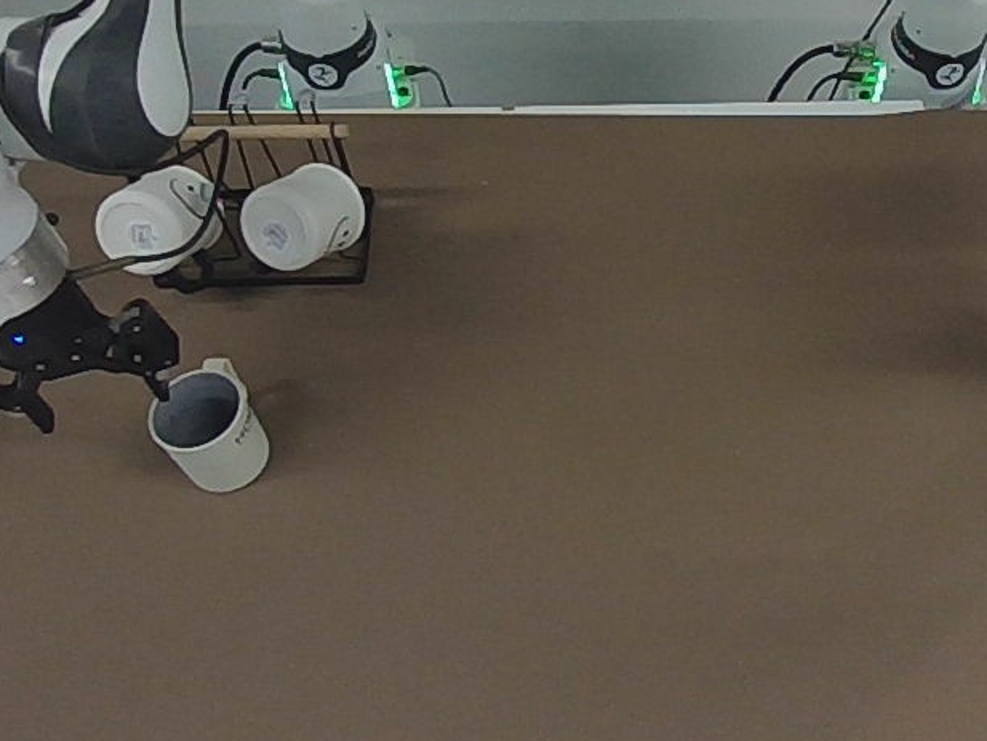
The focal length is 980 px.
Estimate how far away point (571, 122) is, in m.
1.242
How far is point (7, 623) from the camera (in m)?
0.859
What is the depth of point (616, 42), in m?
1.939
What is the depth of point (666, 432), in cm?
98.7
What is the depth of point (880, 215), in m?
1.162
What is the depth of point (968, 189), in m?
1.176
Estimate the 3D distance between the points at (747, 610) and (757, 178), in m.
0.530
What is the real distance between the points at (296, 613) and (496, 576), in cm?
17.7
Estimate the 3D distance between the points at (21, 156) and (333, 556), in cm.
43.2
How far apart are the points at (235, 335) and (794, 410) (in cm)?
59.3
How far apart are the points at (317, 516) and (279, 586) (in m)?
0.071
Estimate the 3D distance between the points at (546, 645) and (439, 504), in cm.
17.0
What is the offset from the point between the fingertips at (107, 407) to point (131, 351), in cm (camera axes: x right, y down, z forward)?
4.0, -4.9, -3.9
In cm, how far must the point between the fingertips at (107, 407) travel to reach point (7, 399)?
7.5
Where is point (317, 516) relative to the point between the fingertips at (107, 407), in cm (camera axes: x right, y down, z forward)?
14.4, 11.3, 9.8
